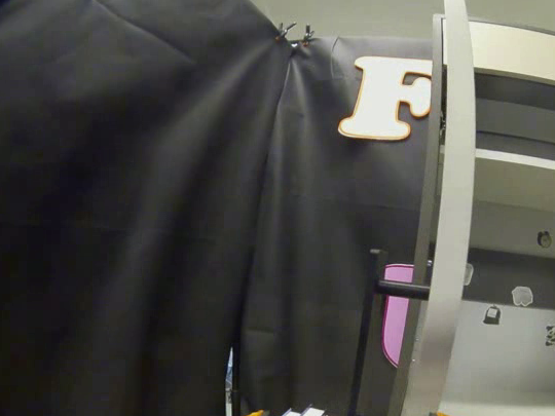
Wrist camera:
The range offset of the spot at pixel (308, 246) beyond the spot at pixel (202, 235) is 17.0 cm.
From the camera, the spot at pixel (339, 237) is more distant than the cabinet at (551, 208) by 35.0 cm.
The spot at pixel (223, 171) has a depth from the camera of 73.9 cm.
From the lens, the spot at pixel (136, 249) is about 52.2 cm away.
